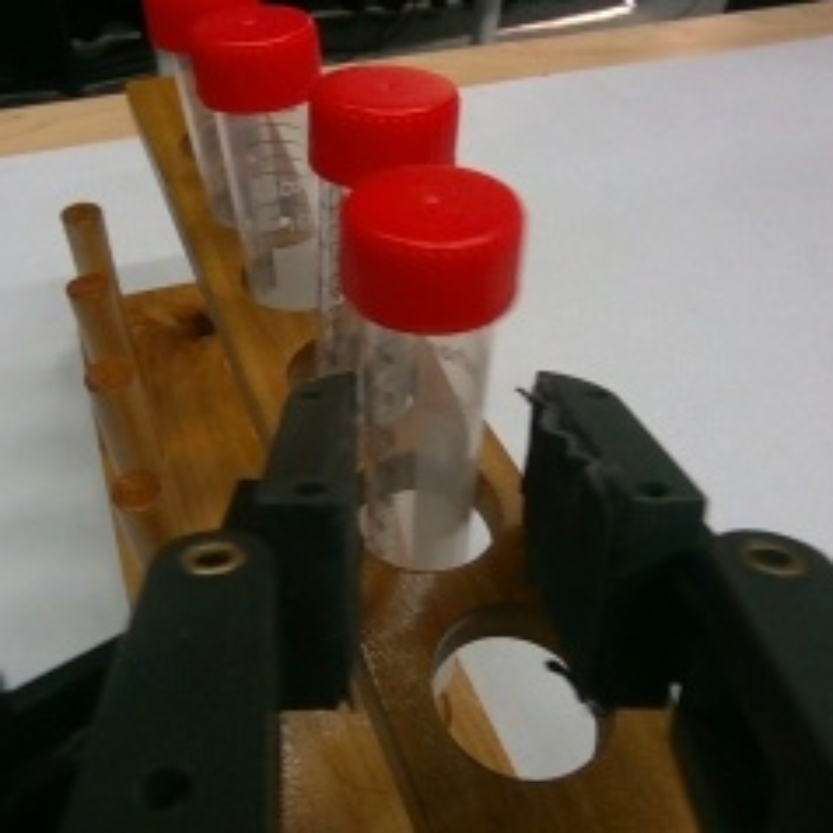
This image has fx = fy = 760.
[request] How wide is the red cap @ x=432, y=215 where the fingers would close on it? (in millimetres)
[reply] Just about 18 millimeters.
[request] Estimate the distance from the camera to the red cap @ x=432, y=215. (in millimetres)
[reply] It's 79 millimeters away.
